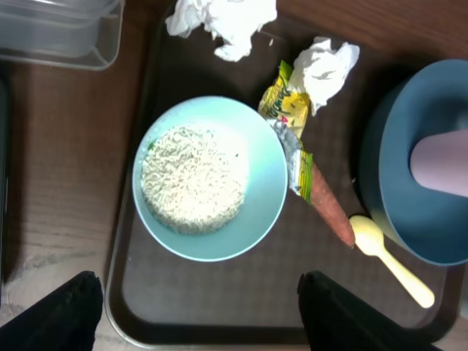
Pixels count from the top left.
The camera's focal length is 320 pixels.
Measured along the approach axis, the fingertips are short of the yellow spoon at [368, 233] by 19cm.
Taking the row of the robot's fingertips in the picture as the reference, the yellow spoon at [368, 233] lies above it.
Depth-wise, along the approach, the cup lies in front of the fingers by 20cm.
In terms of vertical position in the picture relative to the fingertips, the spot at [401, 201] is further up.
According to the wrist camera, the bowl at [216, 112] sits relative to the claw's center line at 1cm up.
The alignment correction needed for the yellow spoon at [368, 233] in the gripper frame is 17cm right and 12cm down.
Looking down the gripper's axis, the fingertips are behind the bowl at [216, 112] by 17cm.
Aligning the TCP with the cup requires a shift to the right.
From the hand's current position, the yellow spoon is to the right.
